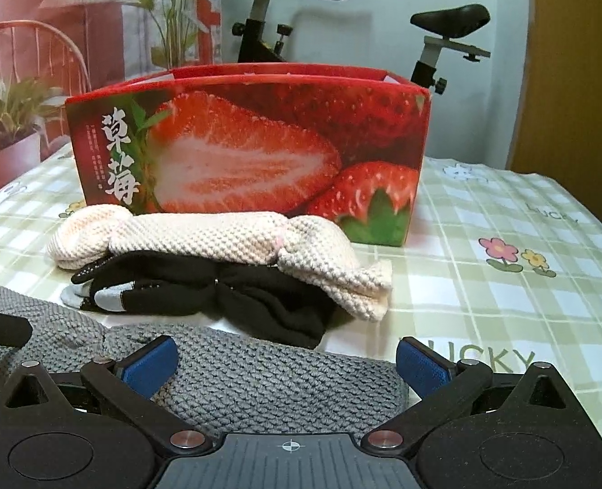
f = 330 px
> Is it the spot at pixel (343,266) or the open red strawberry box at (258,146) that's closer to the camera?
The nearer one is the spot at pixel (343,266).
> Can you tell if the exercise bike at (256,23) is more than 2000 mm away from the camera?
No.
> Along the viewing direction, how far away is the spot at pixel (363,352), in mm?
It's roughly 177 mm from the lens.
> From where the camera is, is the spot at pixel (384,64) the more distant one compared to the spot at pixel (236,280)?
Yes.
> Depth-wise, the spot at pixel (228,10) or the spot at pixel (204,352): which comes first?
The spot at pixel (204,352) is the nearer one.
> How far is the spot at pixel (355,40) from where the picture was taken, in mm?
The spot at pixel (355,40) sits about 1107 mm away.
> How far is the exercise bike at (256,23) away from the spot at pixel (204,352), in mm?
roughly 1148 mm
